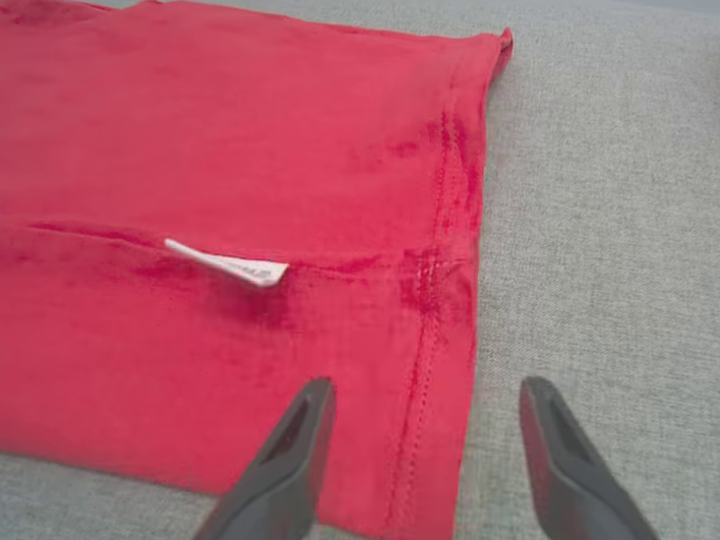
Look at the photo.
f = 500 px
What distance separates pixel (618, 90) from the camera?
Maybe 239 mm.
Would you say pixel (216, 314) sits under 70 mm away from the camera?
No.
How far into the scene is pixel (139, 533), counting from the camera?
Estimated at 125 mm.
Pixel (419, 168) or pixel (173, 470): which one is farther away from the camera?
Pixel (419, 168), I'd say.
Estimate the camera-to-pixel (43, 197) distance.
I'd say 201 mm.
